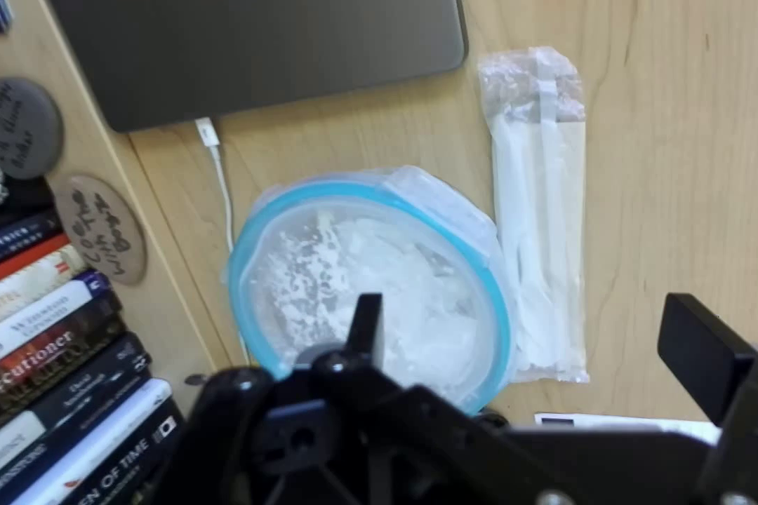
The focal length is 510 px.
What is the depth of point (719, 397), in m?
0.130
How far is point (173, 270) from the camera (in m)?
0.397
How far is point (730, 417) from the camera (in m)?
0.090
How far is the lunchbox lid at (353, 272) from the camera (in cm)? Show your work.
Real span ≈ 15.0 cm
Edges: (235, 250), (514, 304)
Apparent span = √((514 - 235)² + (304 - 250)²) = 284 px
Distance = focal length · real span / apparent span = 510 · 15.0 / 284 = 26.9 cm
